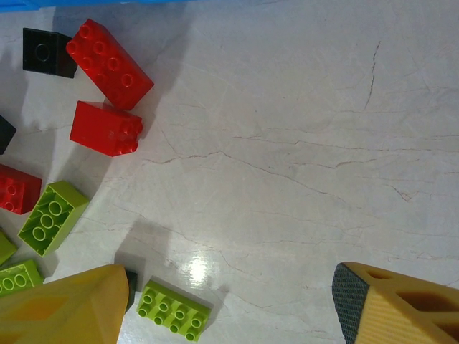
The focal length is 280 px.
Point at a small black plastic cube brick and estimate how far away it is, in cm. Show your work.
Pixel: (45, 55)
Endpoints: (45, 73), (52, 31)
Apparent size = √((52 − 45)² + (73 − 31)²) = 43 px
Real size ≈ 3.2 cm
Depth = focal length × real size ÷ apparent size = 280 × 3.2 ÷ 43 = 20.8 cm
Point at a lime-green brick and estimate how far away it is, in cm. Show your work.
Pixel: (61, 204)
Endpoints: (32, 248), (73, 187)
Apparent size = √((73 − 32)² + (248 − 187)²) = 73 px
Real size ≈ 6.8 cm
Depth = focal length × real size ÷ apparent size = 280 × 6.8 ÷ 73 = 26.1 cm
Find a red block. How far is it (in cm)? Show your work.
Pixel: (96, 51)
Endpoints: (92, 79), (125, 50)
Apparent size = √((125 − 92)² + (79 − 50)²) = 44 px
Real size ≈ 3.4 cm
Depth = focal length × real size ÷ apparent size = 280 × 3.4 ÷ 44 = 21.6 cm
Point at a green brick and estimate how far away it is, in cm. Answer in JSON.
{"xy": [21, 276], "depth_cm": 27.4}
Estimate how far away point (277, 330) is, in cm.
24.7
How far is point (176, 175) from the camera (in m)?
0.239
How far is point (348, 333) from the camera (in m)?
0.085
